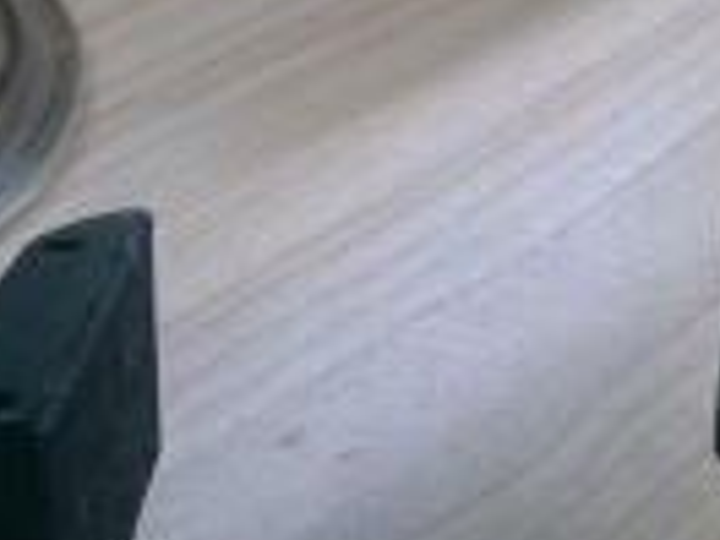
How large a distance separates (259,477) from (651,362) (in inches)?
1.85

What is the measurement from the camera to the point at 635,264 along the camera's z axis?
14.6cm

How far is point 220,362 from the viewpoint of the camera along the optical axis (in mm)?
135

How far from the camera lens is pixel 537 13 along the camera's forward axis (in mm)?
171

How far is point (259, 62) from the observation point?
16.3 centimetres

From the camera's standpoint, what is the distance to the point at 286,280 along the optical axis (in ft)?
0.467

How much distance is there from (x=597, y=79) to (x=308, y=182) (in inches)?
1.73

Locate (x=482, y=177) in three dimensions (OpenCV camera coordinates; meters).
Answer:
(0.016, -0.012, 0.153)

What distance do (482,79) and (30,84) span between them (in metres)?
0.062

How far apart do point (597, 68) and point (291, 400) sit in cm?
6.7

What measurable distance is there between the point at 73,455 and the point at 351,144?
0.088 meters

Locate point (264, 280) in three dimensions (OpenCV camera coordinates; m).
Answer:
(-0.012, 0.001, 0.142)

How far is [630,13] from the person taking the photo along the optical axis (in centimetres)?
17.2

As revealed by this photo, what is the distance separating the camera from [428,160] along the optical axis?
0.506ft

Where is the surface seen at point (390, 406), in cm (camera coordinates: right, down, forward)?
(0.3, 1.5, 13.3)

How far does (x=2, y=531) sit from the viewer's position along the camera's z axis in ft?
0.226

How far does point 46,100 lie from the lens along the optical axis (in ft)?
0.514
